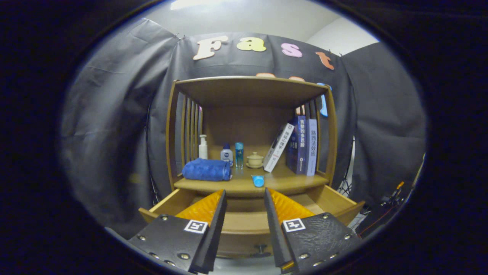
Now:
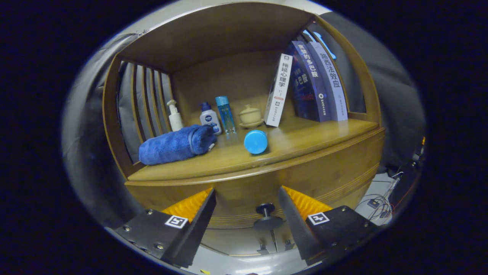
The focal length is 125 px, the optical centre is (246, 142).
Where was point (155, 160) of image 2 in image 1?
[196, 177]
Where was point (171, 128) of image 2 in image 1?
[198, 154]
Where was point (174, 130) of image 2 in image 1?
[201, 156]
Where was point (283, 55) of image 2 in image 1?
[288, 124]
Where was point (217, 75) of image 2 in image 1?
[240, 122]
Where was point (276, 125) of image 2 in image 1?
[270, 171]
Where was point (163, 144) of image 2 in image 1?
[206, 170]
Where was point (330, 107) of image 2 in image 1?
[305, 166]
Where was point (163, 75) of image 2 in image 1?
[199, 108]
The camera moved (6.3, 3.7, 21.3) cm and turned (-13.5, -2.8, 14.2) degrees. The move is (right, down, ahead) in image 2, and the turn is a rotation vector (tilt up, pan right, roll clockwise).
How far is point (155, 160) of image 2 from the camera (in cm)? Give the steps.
In image 1: (196, 177)
Lens distortion: too large to triangulate
Depth by eye ≈ 20.6 cm
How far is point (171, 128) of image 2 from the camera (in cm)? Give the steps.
In image 1: (198, 154)
Lens distortion: too large to triangulate
Depth by eye ≈ 38.5 cm
